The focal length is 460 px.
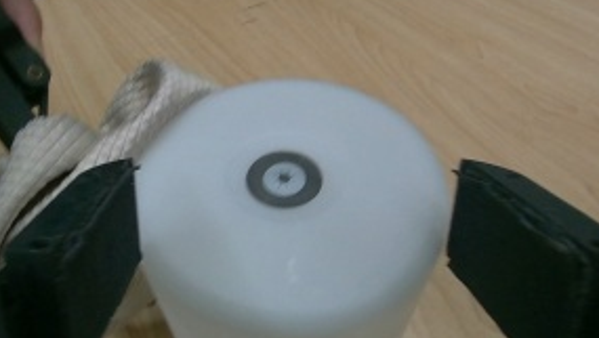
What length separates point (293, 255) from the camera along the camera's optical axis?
0.341ft

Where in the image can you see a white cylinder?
[291,242]

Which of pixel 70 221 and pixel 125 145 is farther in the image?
pixel 125 145

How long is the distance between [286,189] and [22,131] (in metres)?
0.085

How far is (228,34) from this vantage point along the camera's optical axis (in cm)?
37.4

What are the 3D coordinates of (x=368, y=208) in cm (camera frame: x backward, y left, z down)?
(-11.3, -1.6, 1.0)

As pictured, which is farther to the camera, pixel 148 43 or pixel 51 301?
pixel 148 43

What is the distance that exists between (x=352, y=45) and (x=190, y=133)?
0.259 metres

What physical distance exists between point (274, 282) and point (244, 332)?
0.043ft

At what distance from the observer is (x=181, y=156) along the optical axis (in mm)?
123

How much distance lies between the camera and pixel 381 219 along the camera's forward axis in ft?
0.367

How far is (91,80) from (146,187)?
0.873ft

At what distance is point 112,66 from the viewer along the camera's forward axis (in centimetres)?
34.7

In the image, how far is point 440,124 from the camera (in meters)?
0.302

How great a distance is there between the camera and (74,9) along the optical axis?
0.405 meters

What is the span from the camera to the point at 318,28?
0.377 m

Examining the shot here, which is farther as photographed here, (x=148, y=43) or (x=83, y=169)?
(x=148, y=43)

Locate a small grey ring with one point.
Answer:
(284, 179)

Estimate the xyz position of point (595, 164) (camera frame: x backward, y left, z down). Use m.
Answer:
(-0.280, -0.170, -0.003)
